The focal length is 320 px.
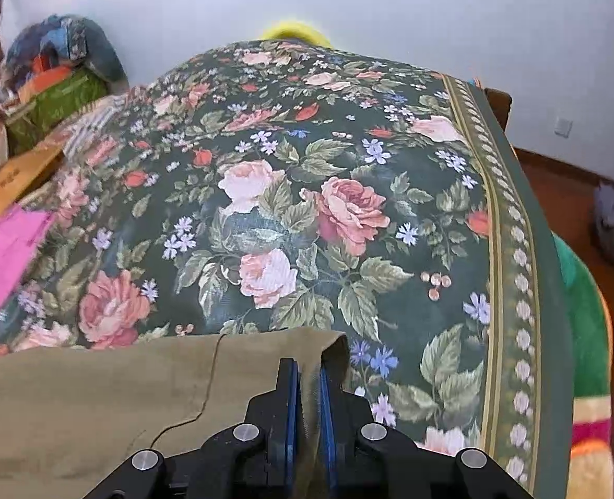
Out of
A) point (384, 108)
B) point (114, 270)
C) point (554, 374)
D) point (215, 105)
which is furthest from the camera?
point (215, 105)

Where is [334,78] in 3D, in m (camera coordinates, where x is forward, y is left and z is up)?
(0.395, -0.037, 0.235)

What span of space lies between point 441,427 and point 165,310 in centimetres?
16.6

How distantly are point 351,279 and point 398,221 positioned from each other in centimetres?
5.2

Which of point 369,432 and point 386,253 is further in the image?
point 386,253

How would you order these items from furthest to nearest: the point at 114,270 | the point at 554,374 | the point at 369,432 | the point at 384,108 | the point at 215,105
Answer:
the point at 215,105
the point at 384,108
the point at 114,270
the point at 554,374
the point at 369,432

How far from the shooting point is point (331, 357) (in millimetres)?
128

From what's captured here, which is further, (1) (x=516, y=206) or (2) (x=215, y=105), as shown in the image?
(2) (x=215, y=105)

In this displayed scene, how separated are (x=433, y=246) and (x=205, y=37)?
4.816ft

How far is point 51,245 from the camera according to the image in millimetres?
235

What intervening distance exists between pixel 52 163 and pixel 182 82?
17.17 inches

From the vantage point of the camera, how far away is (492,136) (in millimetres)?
277

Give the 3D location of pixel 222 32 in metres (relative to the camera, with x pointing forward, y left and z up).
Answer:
(1.147, 0.358, 0.966)

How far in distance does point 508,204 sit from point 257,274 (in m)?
0.19

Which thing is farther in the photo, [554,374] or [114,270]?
[114,270]

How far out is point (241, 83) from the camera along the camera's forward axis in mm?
433

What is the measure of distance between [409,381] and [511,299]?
85 mm

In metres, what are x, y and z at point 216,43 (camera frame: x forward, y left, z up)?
(1.188, 0.393, 0.938)

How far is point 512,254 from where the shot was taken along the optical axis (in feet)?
0.60

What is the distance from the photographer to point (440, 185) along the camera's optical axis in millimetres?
212

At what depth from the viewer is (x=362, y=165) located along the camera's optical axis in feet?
0.75

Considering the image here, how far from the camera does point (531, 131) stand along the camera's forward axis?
3.842 ft

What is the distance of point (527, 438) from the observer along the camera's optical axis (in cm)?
11.9
